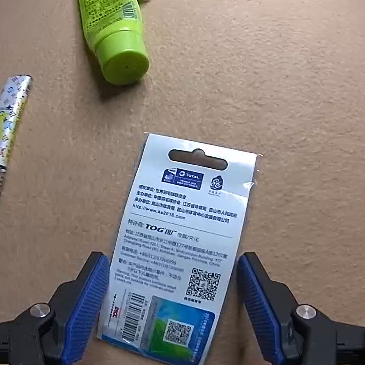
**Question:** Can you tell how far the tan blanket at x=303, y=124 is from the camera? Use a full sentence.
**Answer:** From where the picture was taken, the tan blanket at x=303, y=124 is about 5.4 inches away.

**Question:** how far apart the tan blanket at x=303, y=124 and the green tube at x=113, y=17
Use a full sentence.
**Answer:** A straight line from the tan blanket at x=303, y=124 to the green tube at x=113, y=17 would be 5.2 inches long.

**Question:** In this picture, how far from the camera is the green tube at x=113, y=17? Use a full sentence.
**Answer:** Seen from the camera, the green tube at x=113, y=17 lies at a depth of 5.8 inches.

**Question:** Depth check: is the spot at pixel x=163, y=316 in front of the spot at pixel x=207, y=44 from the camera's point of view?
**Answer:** yes

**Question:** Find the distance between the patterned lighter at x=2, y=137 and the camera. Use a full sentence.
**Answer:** Seen from the camera, the patterned lighter at x=2, y=137 lies at a depth of 5.6 inches.

